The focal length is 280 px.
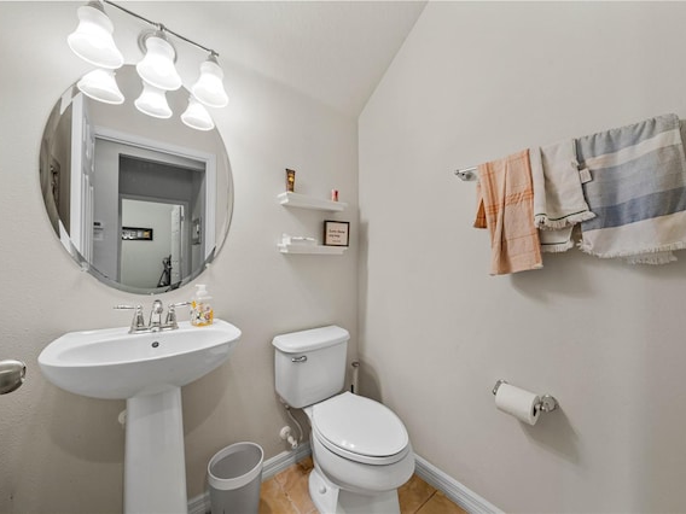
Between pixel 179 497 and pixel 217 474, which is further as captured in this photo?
pixel 217 474

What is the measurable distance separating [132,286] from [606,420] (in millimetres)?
1775

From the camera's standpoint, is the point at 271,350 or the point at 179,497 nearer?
the point at 179,497

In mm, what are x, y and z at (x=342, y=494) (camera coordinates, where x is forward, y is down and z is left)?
(1151, 992, 0)

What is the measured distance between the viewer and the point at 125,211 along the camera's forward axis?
3.69 ft

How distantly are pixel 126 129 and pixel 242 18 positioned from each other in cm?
70

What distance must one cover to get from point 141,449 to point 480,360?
1.30m

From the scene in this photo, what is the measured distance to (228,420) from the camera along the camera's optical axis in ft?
4.33

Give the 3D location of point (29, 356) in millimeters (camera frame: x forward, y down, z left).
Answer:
(941, 330, 1035)

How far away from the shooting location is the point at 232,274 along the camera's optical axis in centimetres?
133

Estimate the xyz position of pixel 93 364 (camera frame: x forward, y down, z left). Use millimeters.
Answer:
(742, 284, 653)

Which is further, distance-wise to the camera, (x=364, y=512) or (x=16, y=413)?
(x=364, y=512)

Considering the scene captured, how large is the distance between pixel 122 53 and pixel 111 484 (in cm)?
165

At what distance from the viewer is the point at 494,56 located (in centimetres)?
115

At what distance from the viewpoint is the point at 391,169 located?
5.19 feet

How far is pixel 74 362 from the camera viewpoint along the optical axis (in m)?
0.79

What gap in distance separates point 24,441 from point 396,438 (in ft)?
4.16

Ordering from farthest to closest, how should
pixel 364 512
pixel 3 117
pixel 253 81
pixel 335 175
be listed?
pixel 335 175, pixel 253 81, pixel 364 512, pixel 3 117

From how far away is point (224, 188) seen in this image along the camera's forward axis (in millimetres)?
1309

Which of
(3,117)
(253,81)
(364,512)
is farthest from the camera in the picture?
(253,81)

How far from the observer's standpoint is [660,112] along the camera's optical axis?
2.59ft

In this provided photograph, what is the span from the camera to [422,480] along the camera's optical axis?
55.5 inches

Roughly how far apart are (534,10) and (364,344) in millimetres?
1791
